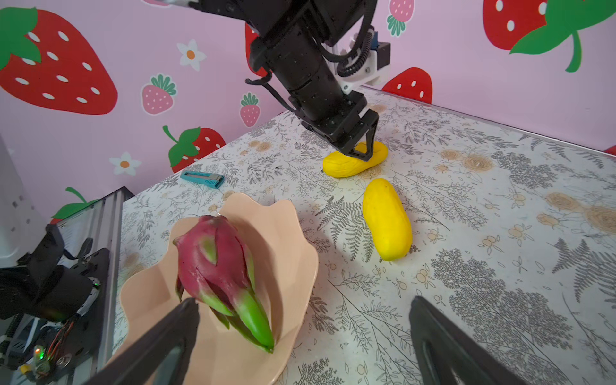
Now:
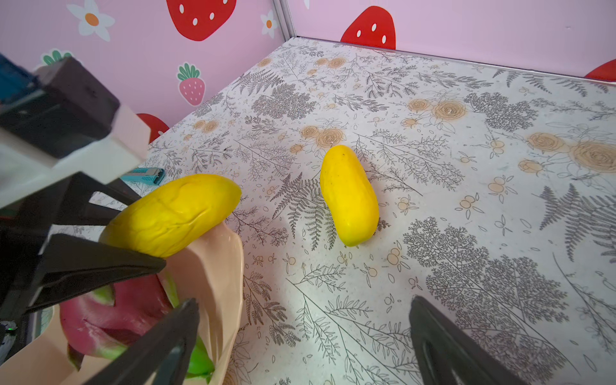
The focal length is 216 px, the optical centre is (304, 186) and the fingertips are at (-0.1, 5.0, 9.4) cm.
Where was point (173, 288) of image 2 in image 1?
[252, 267]
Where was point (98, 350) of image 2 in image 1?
[200, 293]
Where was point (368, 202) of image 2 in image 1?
[404, 227]
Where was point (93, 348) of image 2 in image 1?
[198, 291]
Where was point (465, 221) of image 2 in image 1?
[486, 256]
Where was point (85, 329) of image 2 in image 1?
[195, 275]
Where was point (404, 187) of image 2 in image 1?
[433, 221]
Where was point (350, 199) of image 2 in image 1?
[390, 223]
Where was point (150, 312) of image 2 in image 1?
[235, 279]
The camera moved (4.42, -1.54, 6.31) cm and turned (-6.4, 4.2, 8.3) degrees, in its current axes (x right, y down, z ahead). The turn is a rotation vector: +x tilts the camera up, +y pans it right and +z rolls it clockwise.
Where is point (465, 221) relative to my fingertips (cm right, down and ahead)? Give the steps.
Match in image 1: (486, 256)
Lens distortion: small, but non-square pixels can throw off triangulation
Estimated depth ≈ 22.1 cm
Right of the camera ≈ 16.5 cm
Down from the camera ≈ 3.4 cm
Offset = (right, down, depth) - fingertips = (16.5, 3.4, 22.1) - (-0.1, 5.0, 9.4) = (16.6, -1.6, 12.7) cm
Between the fingers? no
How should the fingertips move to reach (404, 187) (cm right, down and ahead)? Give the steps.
Match in image 1: (433, 221)
Lens distortion: small
Corrected for the turn = (433, 221) rotated by (6.4, -4.2, -8.3) degrees = (413, 179)
Disparity in x = 413 - 404 = 9 px, too small to triangulate
Estimated depth ≈ 26.1 cm
Right of the camera = (x - centre x) * depth / focal length = (404 - 304) * 26.1 / 216 = 12.1 cm
Down from the camera = (y - centre y) * depth / focal length = (187 - 186) * 26.1 / 216 = 0.1 cm
Offset = (right, down, depth) - fingertips = (12.1, 0.1, 26.1) - (-0.1, 5.0, 9.4) = (12.2, -4.9, 16.7) cm
Between the fingers? no
